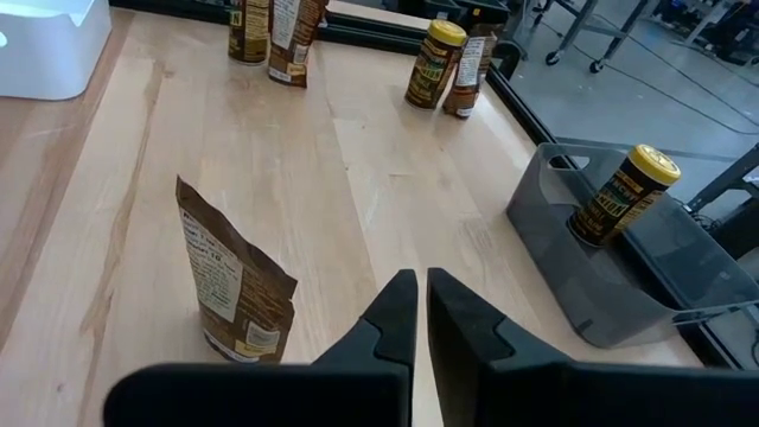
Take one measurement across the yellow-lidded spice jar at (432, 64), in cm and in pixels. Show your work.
Physical size ≈ 4.7 cm
Opposite edges: (417, 58), (450, 71)
Apparent size = √((450 - 417)² + (71 - 58)²) = 35 px
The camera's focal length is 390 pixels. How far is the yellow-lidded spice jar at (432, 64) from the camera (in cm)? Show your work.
Distance from the camera = focal length · physical size / apparent size = 390 · 4.7 / 35 = 52.4 cm
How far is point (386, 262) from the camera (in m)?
0.337
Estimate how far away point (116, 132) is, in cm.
35.2
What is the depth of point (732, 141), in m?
3.290
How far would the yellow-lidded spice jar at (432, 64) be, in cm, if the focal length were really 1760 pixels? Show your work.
Distance from the camera = focal length · physical size / apparent size = 1760 · 4.7 / 35 = 236.3 cm
